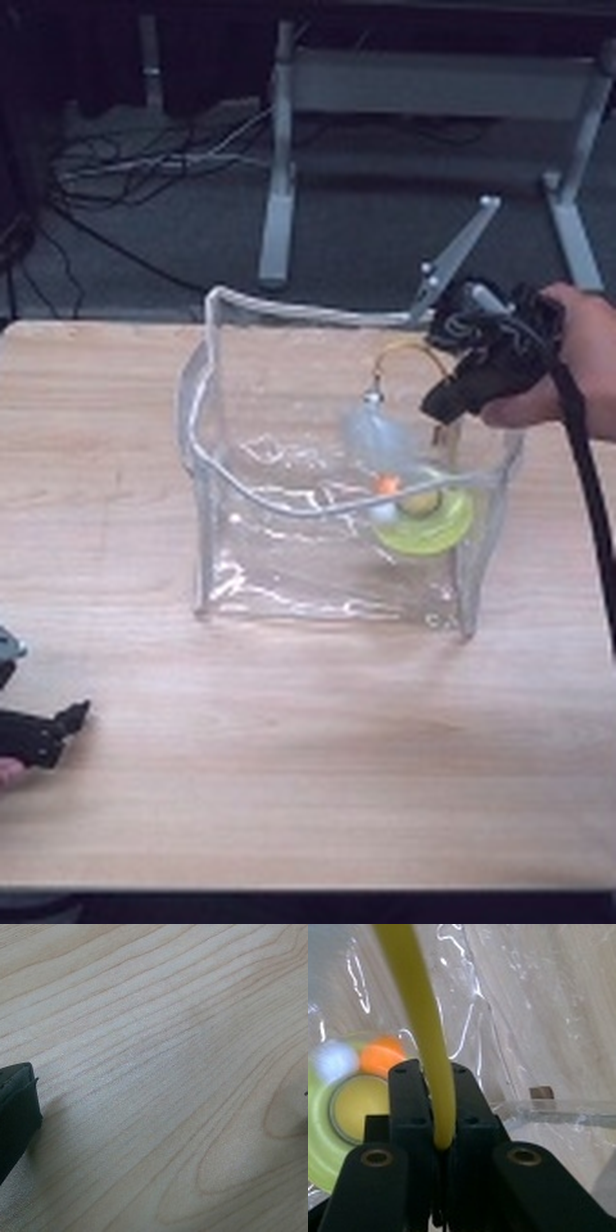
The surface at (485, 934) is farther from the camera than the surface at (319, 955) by 0.04 metres.
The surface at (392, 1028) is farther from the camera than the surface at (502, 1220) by 0.23 metres.
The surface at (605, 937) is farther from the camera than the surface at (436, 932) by 0.05 metres.
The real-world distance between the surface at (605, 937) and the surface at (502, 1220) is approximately 0.35 metres.
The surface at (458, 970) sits 0.33 metres from the camera.
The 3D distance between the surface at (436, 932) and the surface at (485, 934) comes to 0.04 metres.
